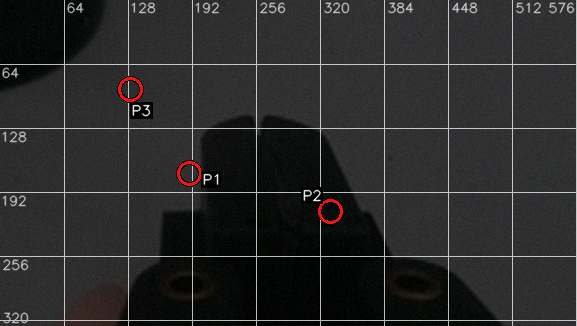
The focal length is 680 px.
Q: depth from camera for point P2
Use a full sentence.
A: From the viewpoint of this photo, point P2 is 81 mm away.
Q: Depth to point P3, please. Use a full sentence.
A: Along the camera's viewing axis, point P3 is 190 mm out.
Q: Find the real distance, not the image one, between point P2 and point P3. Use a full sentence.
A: As the crow flies, point P2 to point P3 is 123 mm.
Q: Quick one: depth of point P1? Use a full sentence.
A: Seen from the camera, point P1 lies at a depth of 175 mm.
